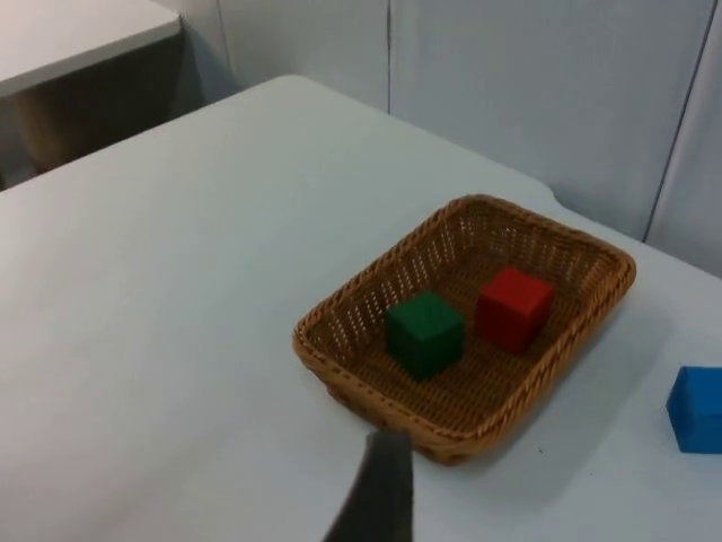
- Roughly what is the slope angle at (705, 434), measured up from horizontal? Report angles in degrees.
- 89 degrees
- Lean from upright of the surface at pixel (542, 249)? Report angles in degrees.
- 17 degrees
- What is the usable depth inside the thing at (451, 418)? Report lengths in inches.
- 2.2 inches
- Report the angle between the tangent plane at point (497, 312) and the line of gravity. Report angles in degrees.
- 3 degrees
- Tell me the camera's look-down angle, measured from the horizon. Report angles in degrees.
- 40 degrees
